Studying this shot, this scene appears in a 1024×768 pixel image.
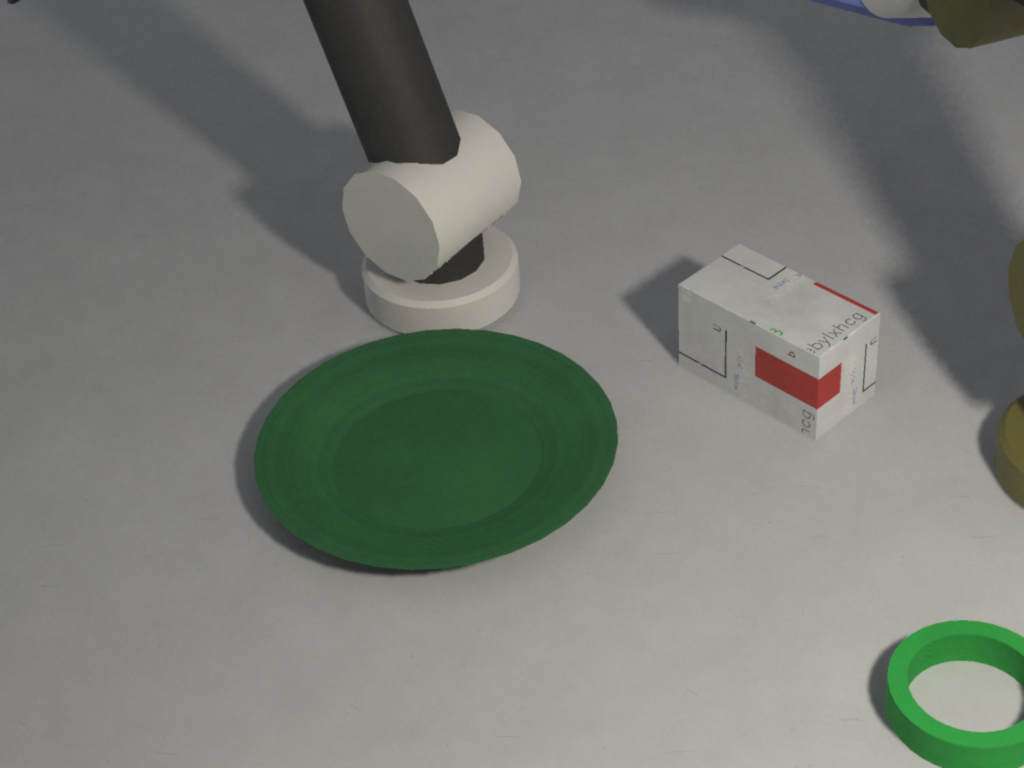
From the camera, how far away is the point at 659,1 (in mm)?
1805

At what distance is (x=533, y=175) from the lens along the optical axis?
157.5 cm

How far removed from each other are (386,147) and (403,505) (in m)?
0.271

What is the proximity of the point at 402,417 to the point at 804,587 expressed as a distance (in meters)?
0.326

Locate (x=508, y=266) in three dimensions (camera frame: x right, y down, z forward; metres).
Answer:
(-0.003, -0.091, 1.413)

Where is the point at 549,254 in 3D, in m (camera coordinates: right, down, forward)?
(0.030, -0.105, 1.483)

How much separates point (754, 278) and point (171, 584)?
46.2cm

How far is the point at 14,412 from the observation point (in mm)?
1370

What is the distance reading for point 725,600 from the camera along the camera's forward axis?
117.2 cm

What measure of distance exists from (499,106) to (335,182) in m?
0.181

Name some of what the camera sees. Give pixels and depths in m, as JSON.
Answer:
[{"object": "plate", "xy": [435, 449], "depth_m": 1.299}]

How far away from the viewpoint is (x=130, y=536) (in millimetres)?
1256

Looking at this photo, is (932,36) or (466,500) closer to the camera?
(466,500)

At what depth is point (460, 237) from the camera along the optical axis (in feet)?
4.466

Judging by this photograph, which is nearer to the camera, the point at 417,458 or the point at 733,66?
the point at 417,458

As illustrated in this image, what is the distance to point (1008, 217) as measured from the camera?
148.0 centimetres

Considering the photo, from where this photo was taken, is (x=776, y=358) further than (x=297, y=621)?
Yes

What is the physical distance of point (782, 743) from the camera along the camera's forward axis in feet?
3.542
